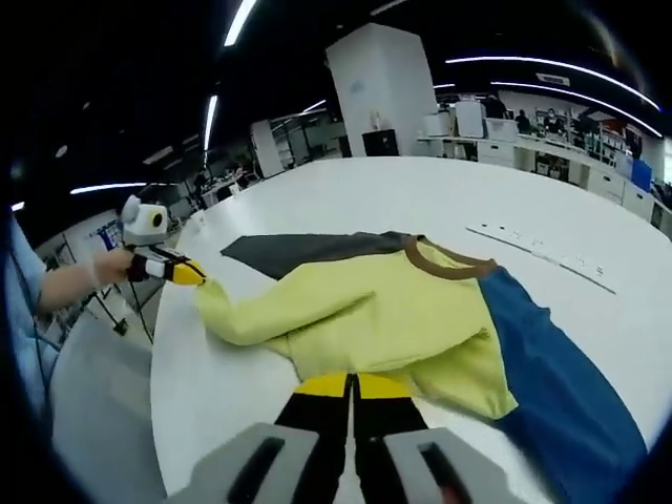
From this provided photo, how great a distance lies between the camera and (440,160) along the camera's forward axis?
2.612ft

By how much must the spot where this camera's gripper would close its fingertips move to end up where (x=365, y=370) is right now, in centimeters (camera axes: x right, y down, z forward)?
(0.4, 3.0, 4.4)

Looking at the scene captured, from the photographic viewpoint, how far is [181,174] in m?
3.901

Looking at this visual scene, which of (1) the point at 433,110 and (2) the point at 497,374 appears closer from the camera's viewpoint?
(2) the point at 497,374

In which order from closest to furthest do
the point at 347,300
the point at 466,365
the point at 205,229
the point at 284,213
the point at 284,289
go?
the point at 466,365
the point at 347,300
the point at 284,289
the point at 284,213
the point at 205,229

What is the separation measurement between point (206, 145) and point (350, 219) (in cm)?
564.1

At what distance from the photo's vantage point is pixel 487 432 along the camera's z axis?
108 mm

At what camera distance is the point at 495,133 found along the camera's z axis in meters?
1.424

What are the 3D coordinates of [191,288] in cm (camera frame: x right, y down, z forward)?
(-34.1, 4.5, 39.9)

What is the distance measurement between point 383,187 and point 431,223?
27.2 cm

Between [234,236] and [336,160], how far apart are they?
96.7 centimetres

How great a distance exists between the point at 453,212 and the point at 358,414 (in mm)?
411

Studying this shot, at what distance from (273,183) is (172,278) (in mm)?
1099

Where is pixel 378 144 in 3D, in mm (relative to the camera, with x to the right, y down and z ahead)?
(347, -1364, 2173)

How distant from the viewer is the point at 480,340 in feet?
0.532

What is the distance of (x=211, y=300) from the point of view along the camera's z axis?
10.00 inches

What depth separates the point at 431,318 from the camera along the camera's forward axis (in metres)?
0.199

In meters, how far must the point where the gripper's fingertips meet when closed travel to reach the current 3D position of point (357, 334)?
0.080

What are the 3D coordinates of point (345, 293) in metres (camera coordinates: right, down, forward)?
(-0.001, 0.029, 0.251)

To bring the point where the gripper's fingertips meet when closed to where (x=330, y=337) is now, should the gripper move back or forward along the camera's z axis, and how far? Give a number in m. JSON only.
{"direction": "forward", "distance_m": 0.083}

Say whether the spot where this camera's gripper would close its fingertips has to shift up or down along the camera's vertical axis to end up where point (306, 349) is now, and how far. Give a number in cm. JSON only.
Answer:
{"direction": "down", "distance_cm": 2.7}

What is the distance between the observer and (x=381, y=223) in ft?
1.371

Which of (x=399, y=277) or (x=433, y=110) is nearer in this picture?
(x=399, y=277)

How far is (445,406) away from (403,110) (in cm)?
290.7

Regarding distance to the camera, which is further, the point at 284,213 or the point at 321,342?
the point at 284,213

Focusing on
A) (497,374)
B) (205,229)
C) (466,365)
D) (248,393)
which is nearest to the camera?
(497,374)

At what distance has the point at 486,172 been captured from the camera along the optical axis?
0.573 meters
